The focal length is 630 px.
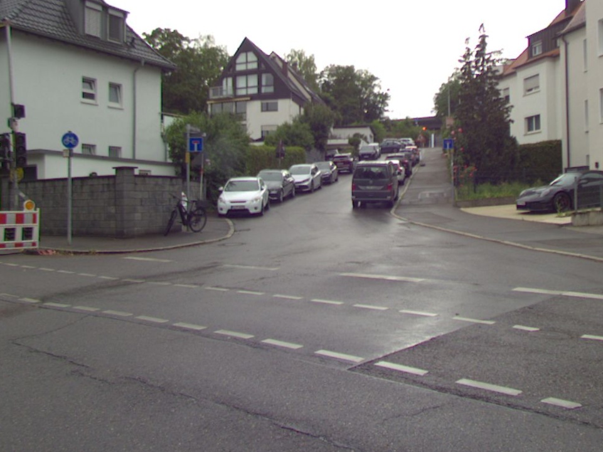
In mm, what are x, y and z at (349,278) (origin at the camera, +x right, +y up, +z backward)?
(775, -805, -10044)

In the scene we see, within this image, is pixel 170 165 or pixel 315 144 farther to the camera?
pixel 315 144

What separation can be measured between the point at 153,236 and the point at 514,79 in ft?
123

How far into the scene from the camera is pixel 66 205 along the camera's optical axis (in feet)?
63.1

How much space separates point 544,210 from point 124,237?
43.3 ft

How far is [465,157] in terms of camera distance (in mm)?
30502

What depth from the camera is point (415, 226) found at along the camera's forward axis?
2079 cm

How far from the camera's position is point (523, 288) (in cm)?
844

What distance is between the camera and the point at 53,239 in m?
19.3

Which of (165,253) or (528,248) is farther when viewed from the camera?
(165,253)

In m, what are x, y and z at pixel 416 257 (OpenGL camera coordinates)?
(2.35, -0.62, -12.71)

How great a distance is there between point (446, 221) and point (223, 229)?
764 centimetres

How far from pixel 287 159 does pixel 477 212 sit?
19565 millimetres

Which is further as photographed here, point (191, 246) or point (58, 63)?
point (58, 63)

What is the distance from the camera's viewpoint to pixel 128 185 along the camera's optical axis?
696 inches

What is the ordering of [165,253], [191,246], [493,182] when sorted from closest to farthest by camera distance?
[165,253] < [191,246] < [493,182]

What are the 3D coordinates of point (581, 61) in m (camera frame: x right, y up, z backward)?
(14.25, 8.12, -30.52)

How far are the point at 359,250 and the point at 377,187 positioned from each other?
1306 centimetres

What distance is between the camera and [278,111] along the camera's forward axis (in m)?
68.1

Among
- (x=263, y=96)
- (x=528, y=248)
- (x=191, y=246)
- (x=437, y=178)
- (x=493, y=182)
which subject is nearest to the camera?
(x=528, y=248)

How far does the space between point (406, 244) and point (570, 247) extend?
3840 millimetres

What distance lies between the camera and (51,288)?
1041 centimetres

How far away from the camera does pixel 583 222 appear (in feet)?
56.9
